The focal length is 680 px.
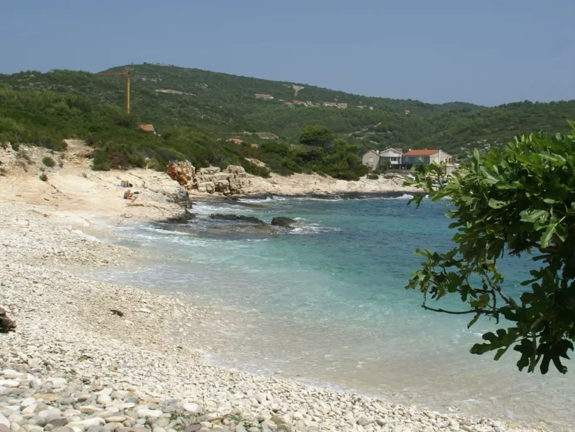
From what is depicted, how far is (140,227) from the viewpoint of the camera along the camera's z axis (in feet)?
94.3

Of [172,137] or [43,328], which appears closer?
[43,328]

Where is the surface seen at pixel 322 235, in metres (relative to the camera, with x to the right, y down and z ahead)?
(1.63, 0.90, 31.42)

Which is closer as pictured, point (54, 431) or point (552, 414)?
point (54, 431)

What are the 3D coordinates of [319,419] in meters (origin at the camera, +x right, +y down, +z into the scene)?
(0.38, 2.33, 7.94)

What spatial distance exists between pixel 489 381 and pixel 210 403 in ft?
15.0

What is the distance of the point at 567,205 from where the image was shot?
3.84 m

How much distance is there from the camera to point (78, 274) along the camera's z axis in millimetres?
16884

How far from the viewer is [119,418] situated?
6.46 metres

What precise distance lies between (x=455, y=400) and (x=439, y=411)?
64cm

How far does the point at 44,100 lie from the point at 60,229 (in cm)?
3382

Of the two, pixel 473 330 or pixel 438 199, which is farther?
pixel 473 330

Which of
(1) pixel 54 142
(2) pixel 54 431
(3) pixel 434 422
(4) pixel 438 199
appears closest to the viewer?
(4) pixel 438 199

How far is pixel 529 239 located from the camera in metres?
4.55

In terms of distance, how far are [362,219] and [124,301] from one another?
1108 inches

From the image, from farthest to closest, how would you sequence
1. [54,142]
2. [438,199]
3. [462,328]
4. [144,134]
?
[144,134]
[54,142]
[462,328]
[438,199]

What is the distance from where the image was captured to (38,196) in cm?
3099

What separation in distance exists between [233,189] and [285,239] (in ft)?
74.9

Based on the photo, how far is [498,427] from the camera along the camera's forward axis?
7.96 meters

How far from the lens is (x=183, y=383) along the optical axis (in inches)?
356

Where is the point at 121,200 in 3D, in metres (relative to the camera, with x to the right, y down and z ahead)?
(-7.88, -0.79, 33.80)

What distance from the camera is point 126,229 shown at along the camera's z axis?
27967 mm

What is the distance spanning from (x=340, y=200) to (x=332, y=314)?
1598 inches
